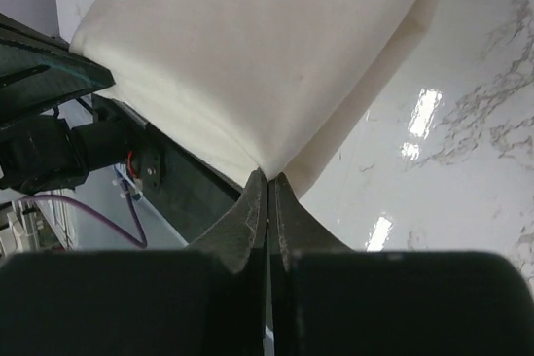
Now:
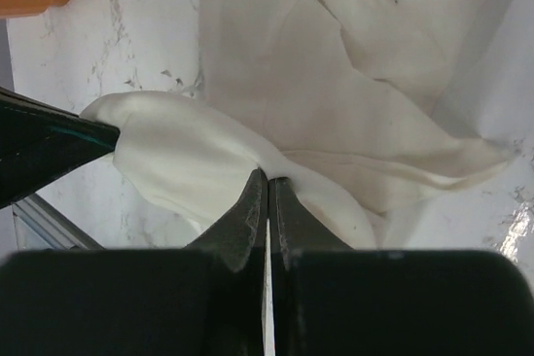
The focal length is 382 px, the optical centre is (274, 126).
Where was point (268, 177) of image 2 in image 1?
on the gripper
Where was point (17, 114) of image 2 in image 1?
moved
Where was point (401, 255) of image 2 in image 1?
on the gripper
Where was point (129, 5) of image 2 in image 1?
out of view
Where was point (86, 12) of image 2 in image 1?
out of view
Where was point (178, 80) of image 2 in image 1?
out of view
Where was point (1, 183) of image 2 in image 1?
moved
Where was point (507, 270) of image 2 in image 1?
on the gripper
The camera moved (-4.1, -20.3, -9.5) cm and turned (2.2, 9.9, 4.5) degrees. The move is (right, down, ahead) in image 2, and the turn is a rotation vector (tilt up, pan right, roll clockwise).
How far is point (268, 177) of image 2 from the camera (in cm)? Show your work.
In image 1: it moves with the camera, so can't triangulate
Depth ≈ 13.8 cm
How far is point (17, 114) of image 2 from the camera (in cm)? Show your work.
In image 1: it moved, so can't triangulate
Depth ≈ 20.5 cm
